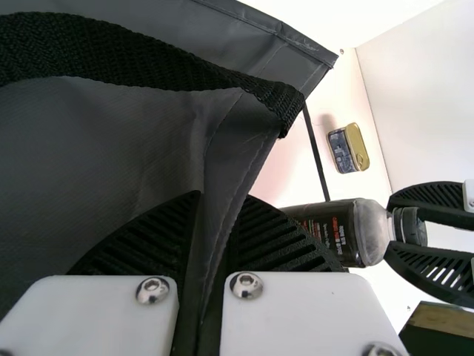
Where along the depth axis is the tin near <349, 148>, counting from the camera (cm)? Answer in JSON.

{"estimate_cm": 55.0}

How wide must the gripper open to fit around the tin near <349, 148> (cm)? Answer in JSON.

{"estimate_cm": 6.7}

